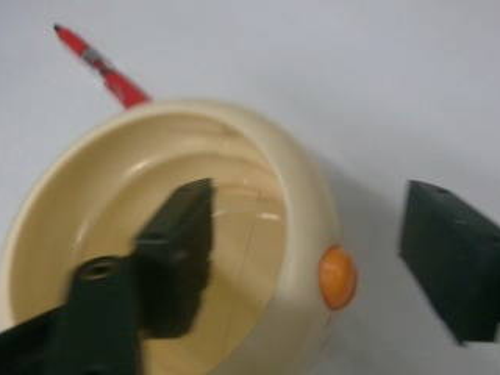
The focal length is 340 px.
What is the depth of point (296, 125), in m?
0.213
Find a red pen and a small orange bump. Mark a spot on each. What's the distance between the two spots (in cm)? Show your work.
Red pen: pixel (124, 89), depth ~ 23.7 cm
Small orange bump: pixel (338, 274), depth ~ 8.4 cm
Offset in the image plane ~ 15.1 cm
Depth offset = 23.7 - 8.4 = 15.3 cm
Total distance = sqrt(offset in the image plane**2 + depth offset**2) = sqrt(15.1**2 + 15.3**2) = 21.5 cm
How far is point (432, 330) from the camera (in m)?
0.157
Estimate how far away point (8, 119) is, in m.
0.256
